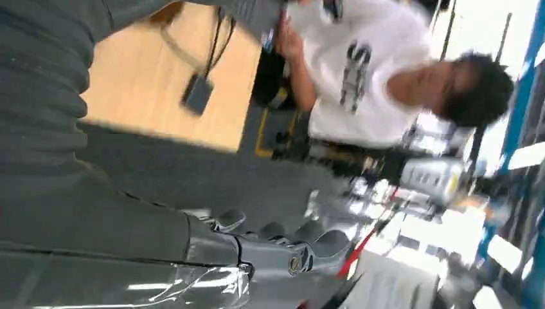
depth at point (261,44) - 0.701 meters.
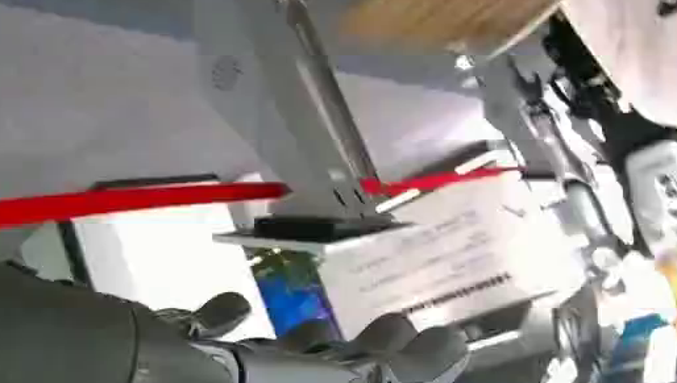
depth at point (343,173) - 1.395 meters.
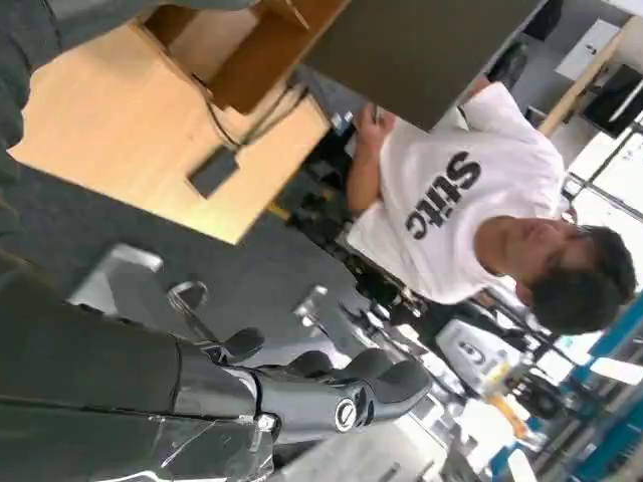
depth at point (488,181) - 1.019 meters.
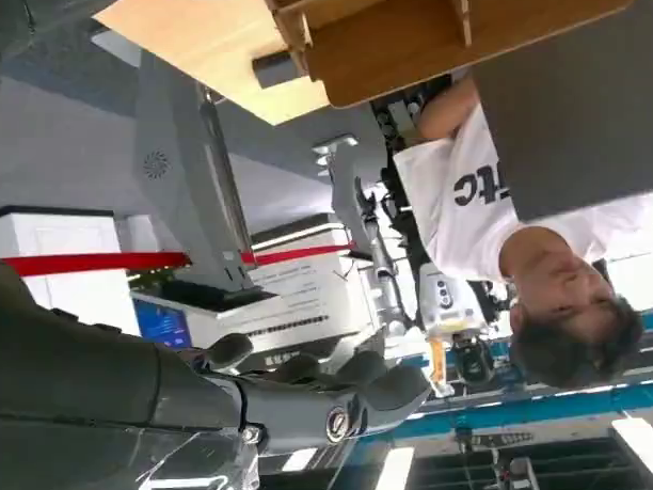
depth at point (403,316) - 2.427 meters.
